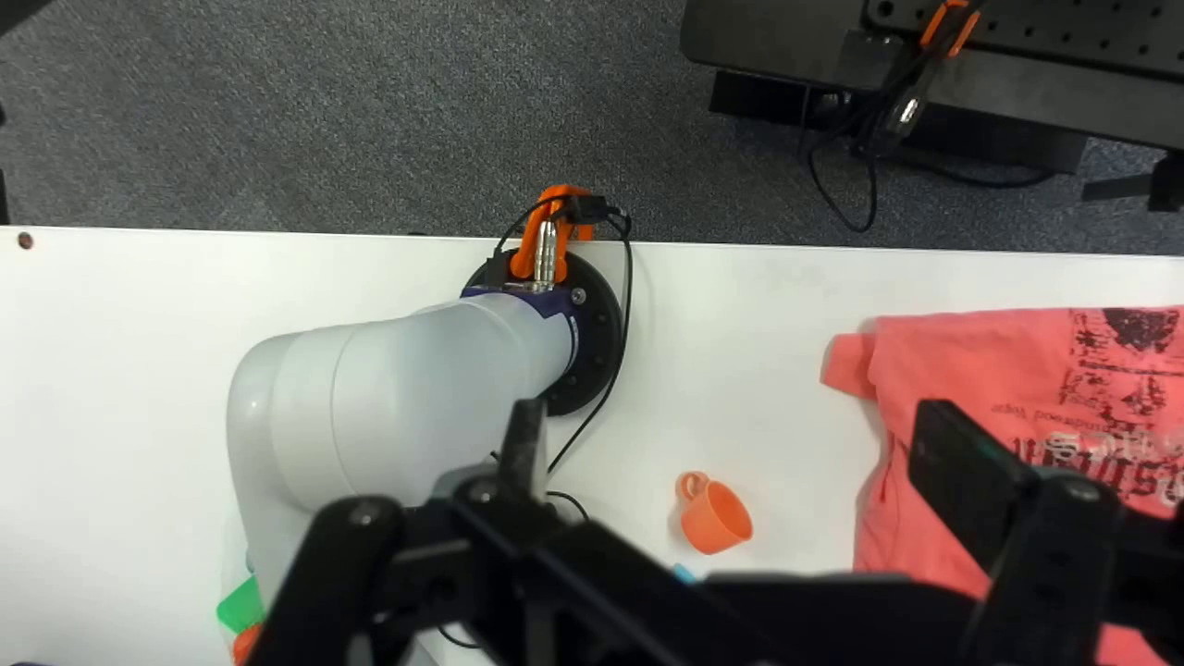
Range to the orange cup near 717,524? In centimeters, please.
Approximately 58.2 centimeters.
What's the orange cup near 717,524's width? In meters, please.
Around 0.056 meters, I'd say.
